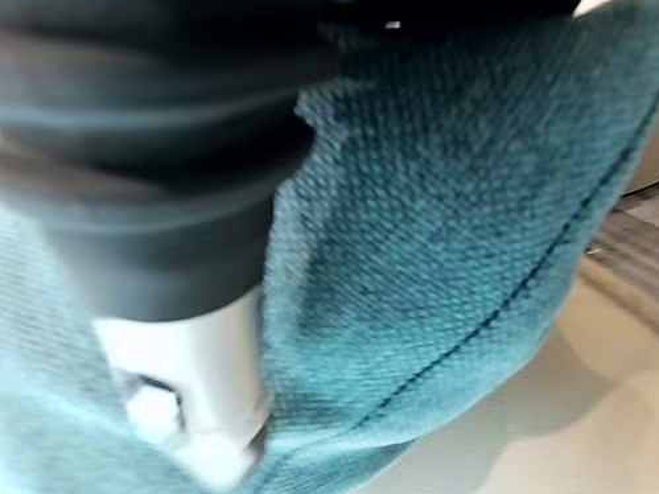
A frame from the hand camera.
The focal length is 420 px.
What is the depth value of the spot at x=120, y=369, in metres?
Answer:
0.085 m, roughly.
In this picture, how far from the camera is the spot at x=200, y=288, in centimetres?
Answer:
The camera is 7.4 cm from the spot at x=200, y=288.
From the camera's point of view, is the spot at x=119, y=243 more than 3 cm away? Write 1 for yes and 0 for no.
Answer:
1
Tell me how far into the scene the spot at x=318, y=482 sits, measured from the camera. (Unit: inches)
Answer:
I'd say 4.8 in.
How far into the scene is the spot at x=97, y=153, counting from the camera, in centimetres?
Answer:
About 5.8 cm from the camera.
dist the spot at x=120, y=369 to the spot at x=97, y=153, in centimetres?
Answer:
Straight line: 4.7 cm.
